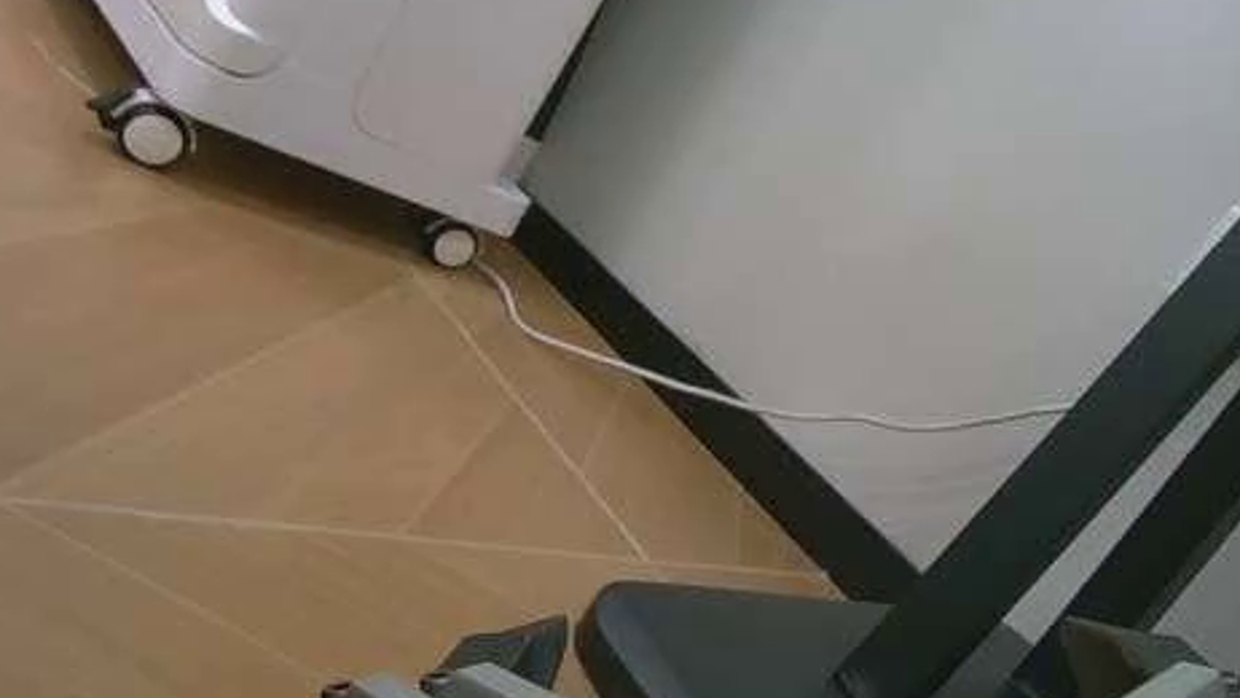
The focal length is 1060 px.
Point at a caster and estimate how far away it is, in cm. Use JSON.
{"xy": [154, 135], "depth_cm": 80.3}
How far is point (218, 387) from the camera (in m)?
0.61
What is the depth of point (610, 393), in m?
1.01
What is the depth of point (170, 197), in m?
0.80
